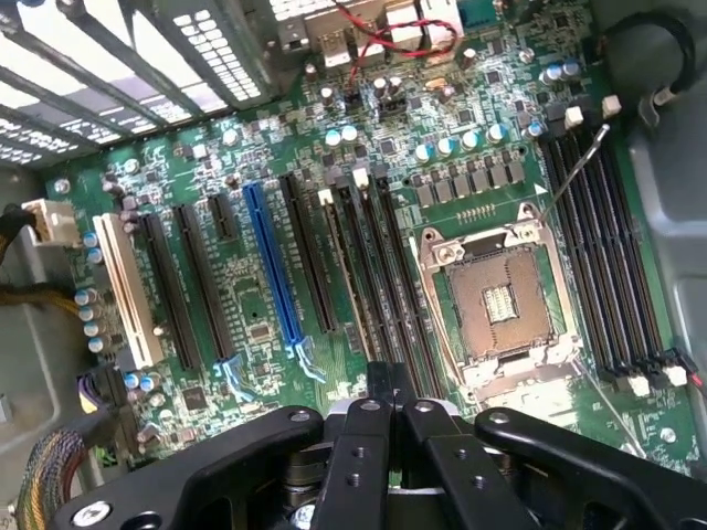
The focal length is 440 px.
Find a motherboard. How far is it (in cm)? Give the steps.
Pixel: (277, 266)
Endpoints: (92, 352), (643, 218)
Size in the image = sqrt((643 - 92)**2 + (352 - 218)**2) = 567 px
Actual size ~ 31.7 cm
Distance from the camera = focal length * actual size / size in the image = 440 * 31.7 / 567 = 24.6 cm
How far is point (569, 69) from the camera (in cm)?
23.1
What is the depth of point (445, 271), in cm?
24.1
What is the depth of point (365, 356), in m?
0.25
